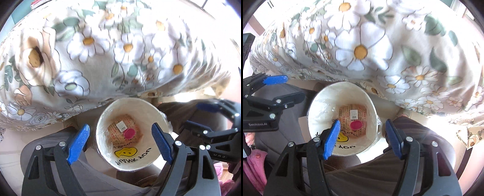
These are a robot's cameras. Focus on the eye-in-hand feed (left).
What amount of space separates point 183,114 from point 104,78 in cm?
33.7

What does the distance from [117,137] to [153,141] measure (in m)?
0.187

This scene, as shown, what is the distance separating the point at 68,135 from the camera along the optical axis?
1.016 ft

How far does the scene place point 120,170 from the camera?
0.768ft

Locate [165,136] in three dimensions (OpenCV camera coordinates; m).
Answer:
(0.046, 0.039, 0.081)

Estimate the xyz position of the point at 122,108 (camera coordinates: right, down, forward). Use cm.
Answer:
(0.8, 4.5, 39.7)

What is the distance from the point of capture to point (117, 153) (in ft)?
1.132

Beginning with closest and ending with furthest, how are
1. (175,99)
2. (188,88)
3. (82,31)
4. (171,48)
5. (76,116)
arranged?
(82,31), (171,48), (188,88), (76,116), (175,99)

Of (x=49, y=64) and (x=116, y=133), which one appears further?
(x=116, y=133)

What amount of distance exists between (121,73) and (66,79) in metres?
0.071

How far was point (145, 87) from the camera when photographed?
0.154 m

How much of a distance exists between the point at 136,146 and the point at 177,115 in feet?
0.801

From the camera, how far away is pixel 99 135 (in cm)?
27.8

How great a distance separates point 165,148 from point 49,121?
1.024 feet

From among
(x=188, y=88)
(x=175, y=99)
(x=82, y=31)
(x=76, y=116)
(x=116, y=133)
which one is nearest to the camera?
(x=82, y=31)

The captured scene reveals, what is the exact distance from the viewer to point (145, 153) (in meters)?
0.326

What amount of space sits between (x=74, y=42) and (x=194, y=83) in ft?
1.178

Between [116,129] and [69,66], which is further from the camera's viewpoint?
[116,129]

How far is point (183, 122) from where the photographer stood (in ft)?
0.914

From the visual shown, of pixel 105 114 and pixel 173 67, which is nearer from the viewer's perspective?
pixel 173 67

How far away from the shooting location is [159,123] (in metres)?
0.318

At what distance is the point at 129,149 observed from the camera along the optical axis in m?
0.395

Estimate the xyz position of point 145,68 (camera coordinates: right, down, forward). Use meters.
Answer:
(0.036, -0.042, 0.124)
